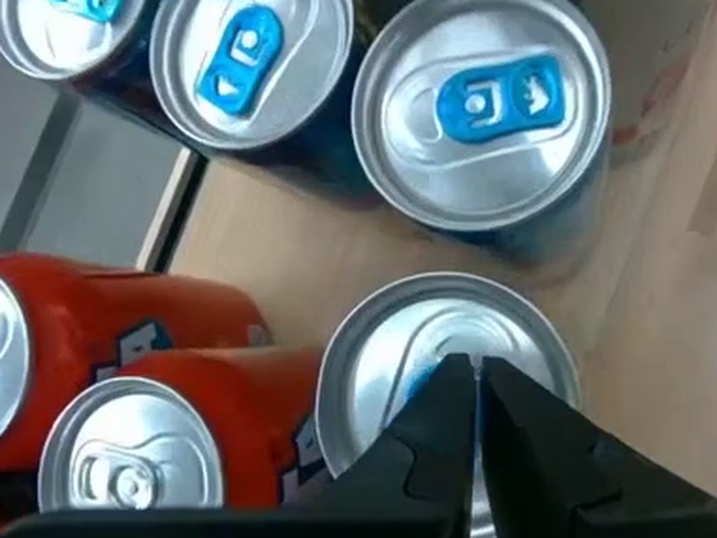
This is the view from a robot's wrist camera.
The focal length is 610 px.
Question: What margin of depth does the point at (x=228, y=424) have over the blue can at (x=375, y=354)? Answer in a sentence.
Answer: Taking the blue can at (x=375, y=354) as the reference, the point at (x=228, y=424) is farther away by 2.9cm.

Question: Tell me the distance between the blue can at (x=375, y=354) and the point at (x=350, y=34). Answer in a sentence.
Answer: Measured in 3D, the distance from the blue can at (x=375, y=354) to the point at (x=350, y=34) is 6.7cm.

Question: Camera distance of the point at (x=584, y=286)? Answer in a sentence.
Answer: The photo places the point at (x=584, y=286) at a depth of 23.1cm.

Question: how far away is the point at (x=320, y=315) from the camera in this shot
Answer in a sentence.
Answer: The point at (x=320, y=315) is at a depth of 27.2cm.

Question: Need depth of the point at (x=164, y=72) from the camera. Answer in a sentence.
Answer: The range from the camera to the point at (x=164, y=72) is 14.7cm.

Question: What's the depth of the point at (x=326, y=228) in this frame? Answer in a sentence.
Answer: Looking through the camera, the point at (x=326, y=228) is about 27.5cm away.

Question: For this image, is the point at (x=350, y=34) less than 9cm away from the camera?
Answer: no

